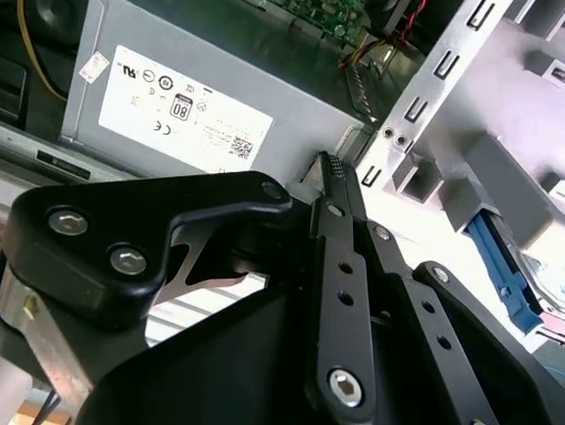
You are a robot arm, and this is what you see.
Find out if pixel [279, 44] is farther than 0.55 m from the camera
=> no
